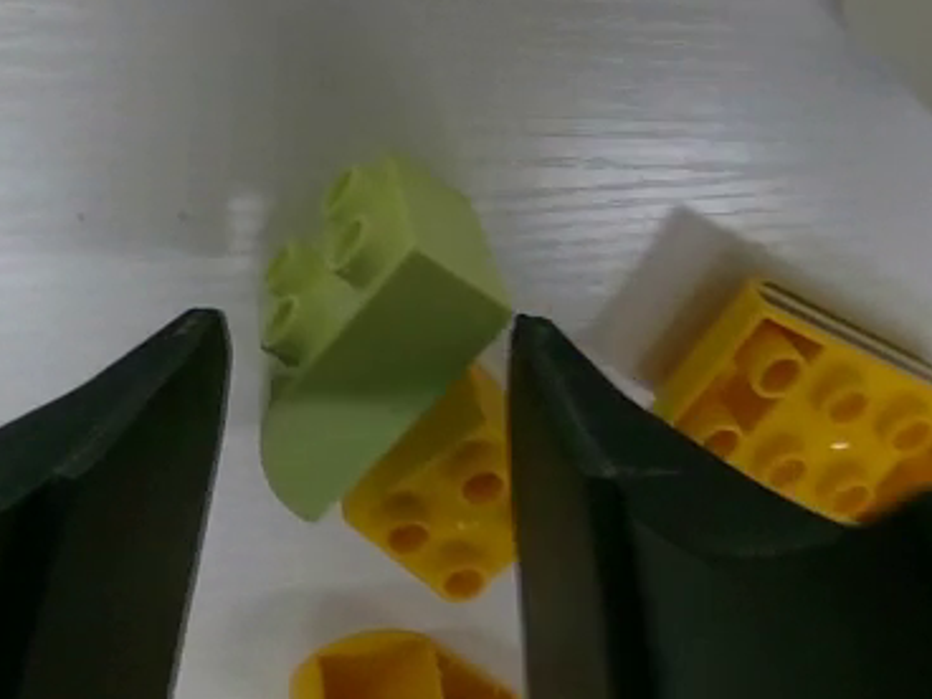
If you faced the camera, which of your ears, right or left, would be farther from the longer orange brick at pixel <826, 396>?
Answer: Right
In standard image coordinates, where y grows downward, which of the lime-green brick at pixel <378, 289> or the small orange brick at pixel <447, 484> has the larger y value?
Answer: The small orange brick
Sliding the longer orange brick at pixel <826, 396> straight sideways in the image until it meets the small orange brick at pixel <447, 484>, which direction would it travel: right or left?
Answer: Left
Ranking the objects by how close they appear to the image's bottom edge, closest first, does the longer orange brick at pixel <826, 396> rank above the lime-green brick at pixel <378, 289>?
Answer: Yes
